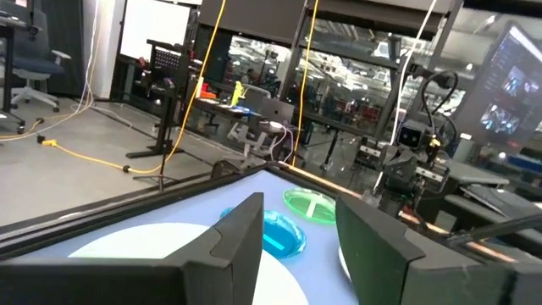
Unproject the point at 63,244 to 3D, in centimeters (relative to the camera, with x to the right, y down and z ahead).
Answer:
(-25.3, 10.7, 32.6)

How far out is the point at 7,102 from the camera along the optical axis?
8.953 ft

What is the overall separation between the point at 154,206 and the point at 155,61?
228.7 cm

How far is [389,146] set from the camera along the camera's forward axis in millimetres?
572

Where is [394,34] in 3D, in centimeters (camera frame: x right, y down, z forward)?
(135.4, -135.6, 305.1)

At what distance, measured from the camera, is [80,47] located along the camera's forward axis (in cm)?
379.3

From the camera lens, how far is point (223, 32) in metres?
3.69

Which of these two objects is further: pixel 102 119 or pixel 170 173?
pixel 102 119

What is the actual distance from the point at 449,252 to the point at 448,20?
3.37 metres

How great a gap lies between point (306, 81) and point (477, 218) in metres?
2.93

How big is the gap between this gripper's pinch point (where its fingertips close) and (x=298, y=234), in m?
0.41

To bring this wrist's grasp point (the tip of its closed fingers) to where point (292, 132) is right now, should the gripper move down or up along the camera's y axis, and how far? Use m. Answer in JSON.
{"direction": "up", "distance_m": 0.222}

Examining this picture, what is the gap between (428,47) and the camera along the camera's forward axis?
277.8cm

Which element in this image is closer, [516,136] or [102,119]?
[516,136]

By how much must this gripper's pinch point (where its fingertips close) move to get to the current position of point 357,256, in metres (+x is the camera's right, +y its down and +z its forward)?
(0.016, 0.012, -0.026)

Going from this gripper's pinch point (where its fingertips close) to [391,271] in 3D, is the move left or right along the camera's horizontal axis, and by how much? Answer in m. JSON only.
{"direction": "right", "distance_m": 0.018}

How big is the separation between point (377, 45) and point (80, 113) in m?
3.94

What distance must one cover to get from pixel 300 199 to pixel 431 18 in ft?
9.65

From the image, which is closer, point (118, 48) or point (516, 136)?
point (516, 136)

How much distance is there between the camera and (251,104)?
8.547 ft

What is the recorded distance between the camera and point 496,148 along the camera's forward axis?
1.09m

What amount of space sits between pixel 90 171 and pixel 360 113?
2953 millimetres

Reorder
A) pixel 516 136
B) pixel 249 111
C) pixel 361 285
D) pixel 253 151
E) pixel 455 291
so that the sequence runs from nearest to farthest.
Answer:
pixel 455 291, pixel 361 285, pixel 516 136, pixel 249 111, pixel 253 151

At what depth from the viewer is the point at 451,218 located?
965 mm

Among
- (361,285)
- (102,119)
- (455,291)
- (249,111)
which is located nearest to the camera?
(455,291)

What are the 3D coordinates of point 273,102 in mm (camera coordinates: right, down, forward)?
(4, -477, 2464)

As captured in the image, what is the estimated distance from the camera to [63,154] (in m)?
2.43
